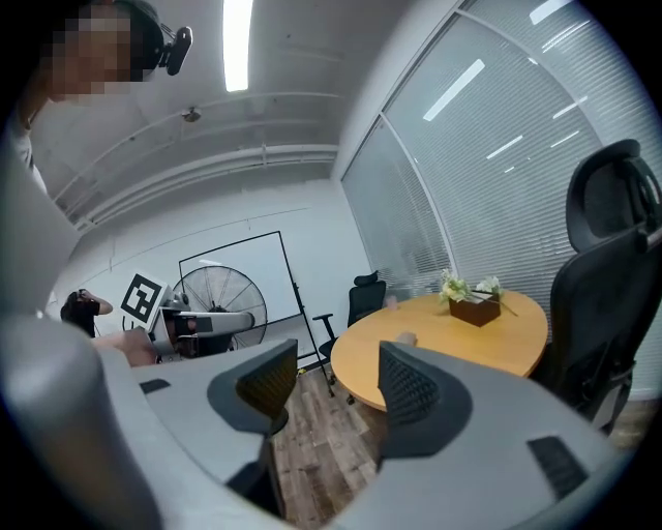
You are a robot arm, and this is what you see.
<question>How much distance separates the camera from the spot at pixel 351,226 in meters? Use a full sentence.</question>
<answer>From the lens, the spot at pixel 351,226 is about 2.03 metres away.</answer>
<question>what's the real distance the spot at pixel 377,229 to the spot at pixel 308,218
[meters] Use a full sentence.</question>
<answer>The distance of the spot at pixel 377,229 from the spot at pixel 308,218 is about 0.92 metres.</answer>
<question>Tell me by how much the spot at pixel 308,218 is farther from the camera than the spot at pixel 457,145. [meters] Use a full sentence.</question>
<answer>The depth of the spot at pixel 308,218 exceeds that of the spot at pixel 457,145 by 1.38 metres.</answer>
